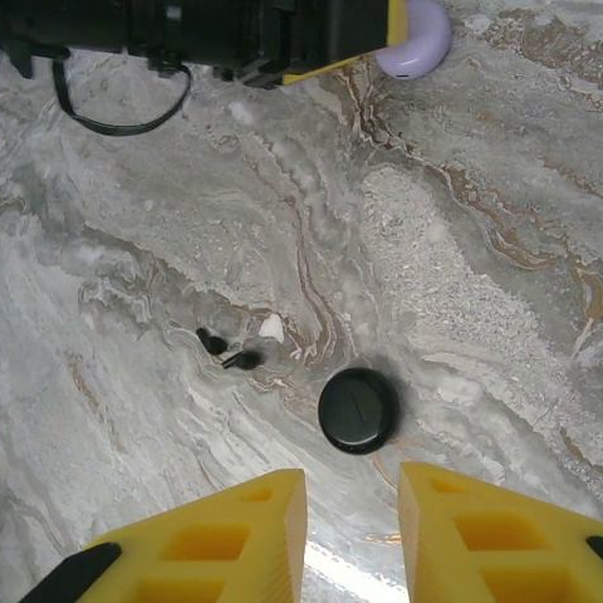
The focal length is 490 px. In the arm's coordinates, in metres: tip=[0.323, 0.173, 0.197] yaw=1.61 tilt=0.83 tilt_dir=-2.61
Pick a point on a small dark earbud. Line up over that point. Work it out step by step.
Small dark earbud: pixel (214, 344)
Going straight down, the gripper lands at: (518, 452)
Offset right in the image ≈ -0.195 m
Offset up in the image ≈ 0.075 m
Image right, in the arm's axes = (cos(yaw), sin(yaw)) = (cos(1.61), sin(1.61)) = (-0.039, 0.999)
Image up, in the arm's axes = (-sin(yaw), cos(yaw)) = (-0.999, -0.039)
Move = offset right · image right + offset up · image up = -0.195 · (-0.039, 0.999) + 0.075 · (-0.999, -0.039) = (-0.067, -0.198) m
New position = tip + move = (0.323, 0.173) + (-0.067, -0.198) = (0.256, -0.025) m
Length of the move = √((-0.067)² + (-0.198)²) = 0.209 m
Lined up already (within 0.02 m)? 0.209 ≥ 0.02, so no
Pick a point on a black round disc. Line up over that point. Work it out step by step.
Black round disc: pixel (359, 405)
Going straight down, the gripper lands at: (518, 452)
Offset right in the image ≈ -0.078 m
Offset up in the image ≈ 0.027 m
Image right, in the arm's axes = (cos(yaw), sin(yaw)) = (cos(1.61), sin(1.61)) = (-0.039, 0.999)
Image up, in the arm's axes = (-sin(yaw), cos(yaw)) = (-0.999, -0.039)
Move = offset right · image right + offset up · image up = -0.078 · (-0.039, 0.999) + 0.027 · (-0.999, -0.039) = (-0.024, -0.079) m
New position = tip + move = (0.323, 0.173) + (-0.024, -0.079) = (0.299, 0.094) m
Length of the move = √((-0.024)² + (-0.079)²) = 0.083 m
Lined up already (within 0.02 m)? 0.083 ≥ 0.02, so no
